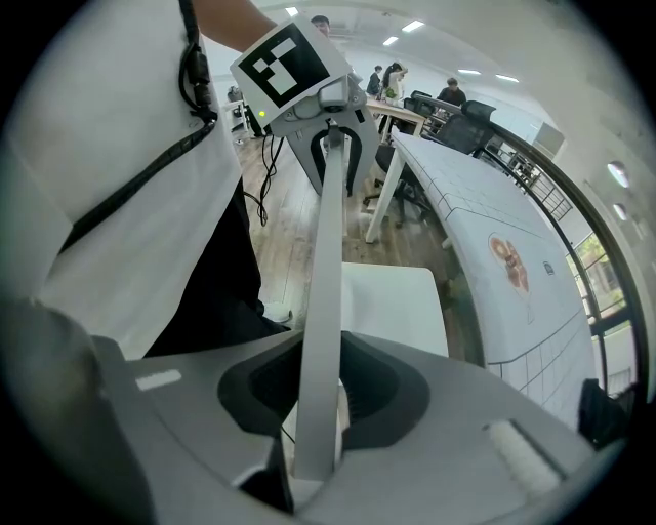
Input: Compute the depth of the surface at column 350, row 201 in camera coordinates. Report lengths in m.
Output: 1.406 m from the camera.
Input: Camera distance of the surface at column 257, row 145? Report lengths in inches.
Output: 86.6 in.
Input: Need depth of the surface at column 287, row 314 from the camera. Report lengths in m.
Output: 0.839 m from the camera.
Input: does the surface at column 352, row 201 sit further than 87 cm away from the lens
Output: yes
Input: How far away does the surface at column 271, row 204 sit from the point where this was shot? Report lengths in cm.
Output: 135.7 cm, roughly.
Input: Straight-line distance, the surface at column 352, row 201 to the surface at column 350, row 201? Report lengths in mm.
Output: It comes to 20 mm.
